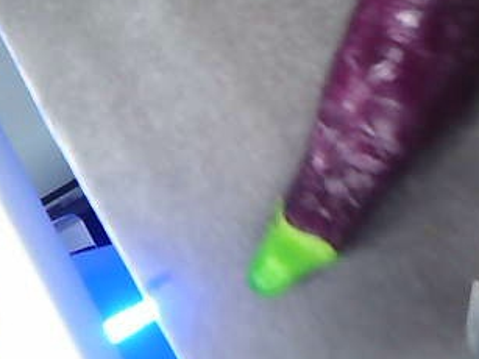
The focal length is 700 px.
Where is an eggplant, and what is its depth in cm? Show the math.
Location: (428, 35)
Edges: (351, 19), (476, 68)
Apparent size = √((476 - 351)² + (68 - 19)²) = 134 px
Physical size ≈ 3.2 cm
Depth = focal length · physical size / apparent size = 700 · 3.2 / 134 = 16.7 cm
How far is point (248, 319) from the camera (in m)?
0.211
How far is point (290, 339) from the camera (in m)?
0.208
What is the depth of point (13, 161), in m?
0.233
